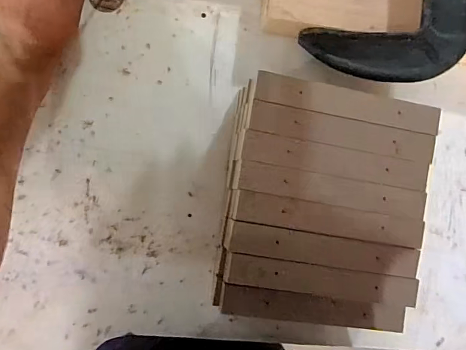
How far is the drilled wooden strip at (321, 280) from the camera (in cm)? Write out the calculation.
Endpoints: (225, 267), (416, 294)
True span ≈ 17.2 cm
Apparent span = √((416 − 225)² + (294 − 267)²) = 193 px
Focal length ≈ 400 px
Distance = focal length × true span / apparent span = 400 × 17.2 / 193 = 35.6 cm
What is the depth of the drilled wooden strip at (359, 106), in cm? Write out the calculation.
Endpoints: (255, 84), (438, 122)
True span ≈ 16.7 cm
Apparent span = √((438 − 255)² + (122 − 84)²) = 187 px
Distance = focal length × true span / apparent span = 400 × 16.7 / 187 = 35.7 cm
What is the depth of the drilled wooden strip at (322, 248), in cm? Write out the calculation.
Endpoints: (224, 235), (418, 266)
True span ≈ 17.2 cm
Apparent span = √((418 − 224)² + (266 − 235)²) = 196 px
Distance = focal length × true span / apparent span = 400 × 17.2 / 196 = 35.1 cm
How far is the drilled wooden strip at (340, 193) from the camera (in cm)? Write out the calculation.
Endpoints: (234, 172), (425, 206)
True span ≈ 17.0 cm
Apparent span = √((425 − 234)² + (206 − 172)²) = 194 px
Distance = focal length × true span / apparent span = 400 × 17.0 / 194 = 35.1 cm
